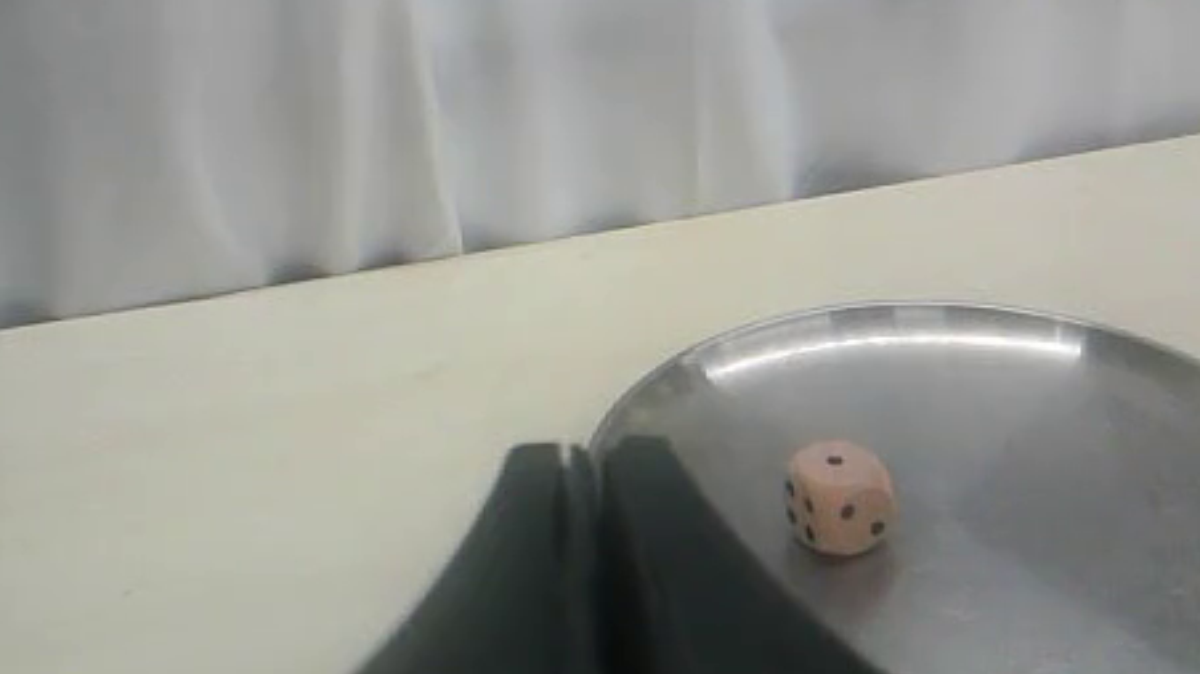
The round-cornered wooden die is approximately 4 cm in width.
